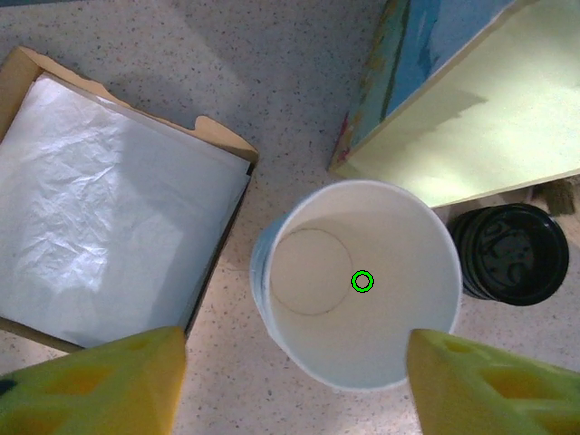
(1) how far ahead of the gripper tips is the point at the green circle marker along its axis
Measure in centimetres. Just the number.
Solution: 12.9
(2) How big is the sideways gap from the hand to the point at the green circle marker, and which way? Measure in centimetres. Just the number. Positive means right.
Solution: 4.6
